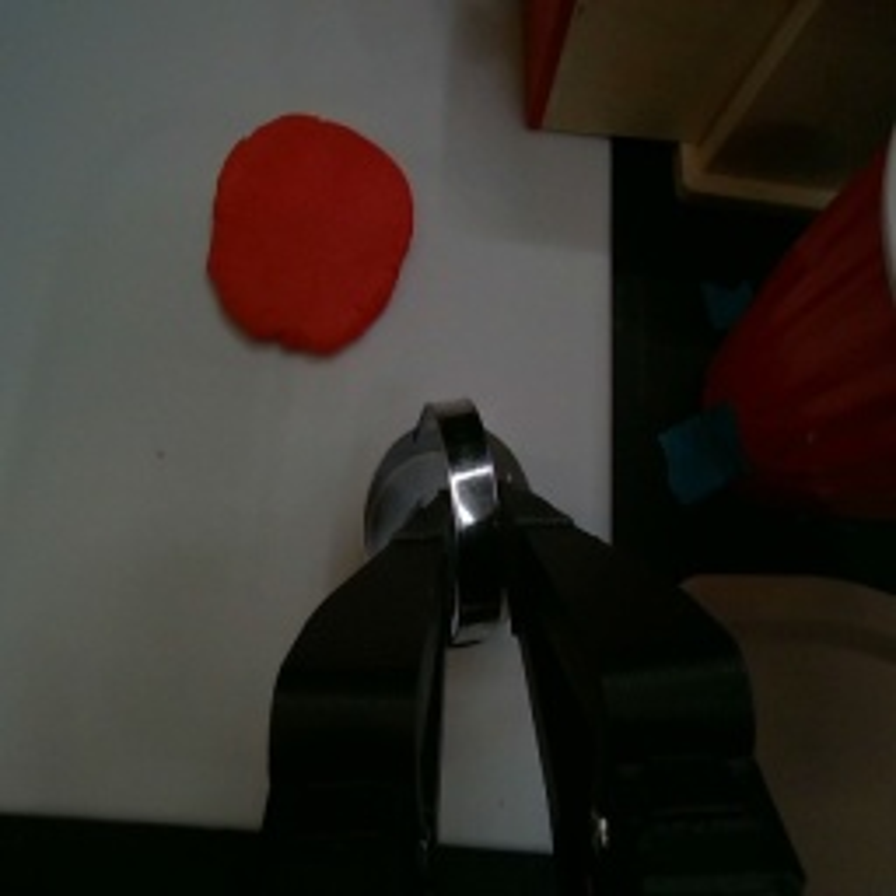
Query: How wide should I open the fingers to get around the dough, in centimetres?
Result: The true width of the dough is 7.7 centimetres.
